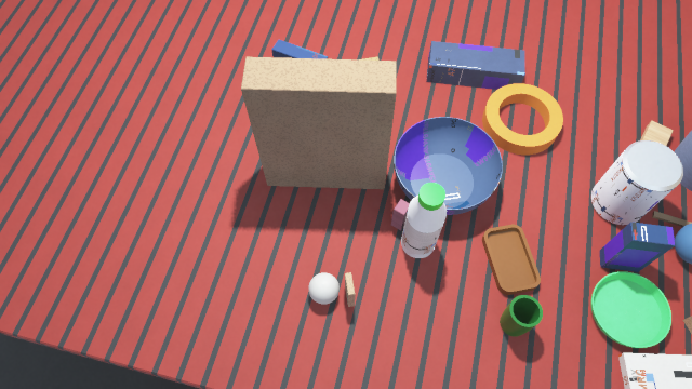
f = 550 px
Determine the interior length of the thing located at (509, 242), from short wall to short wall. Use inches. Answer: 3.2
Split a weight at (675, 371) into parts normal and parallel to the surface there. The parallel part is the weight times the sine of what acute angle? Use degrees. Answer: 0
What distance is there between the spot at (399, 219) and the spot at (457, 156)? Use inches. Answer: 5.9
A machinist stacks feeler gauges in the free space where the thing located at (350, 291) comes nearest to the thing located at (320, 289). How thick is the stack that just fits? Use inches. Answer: 0.3
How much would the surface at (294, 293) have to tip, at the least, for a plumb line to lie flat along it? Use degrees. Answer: 90
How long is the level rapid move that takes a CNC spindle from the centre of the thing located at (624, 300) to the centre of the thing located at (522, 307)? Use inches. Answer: 5.8
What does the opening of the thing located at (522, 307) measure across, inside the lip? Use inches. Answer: 1.2
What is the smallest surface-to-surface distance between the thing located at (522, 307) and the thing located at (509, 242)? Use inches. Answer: 0.8
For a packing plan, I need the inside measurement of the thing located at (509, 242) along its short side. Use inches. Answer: 1.8
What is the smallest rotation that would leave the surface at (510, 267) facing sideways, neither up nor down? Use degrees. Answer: 90
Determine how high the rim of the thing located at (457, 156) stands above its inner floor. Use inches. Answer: 2.2
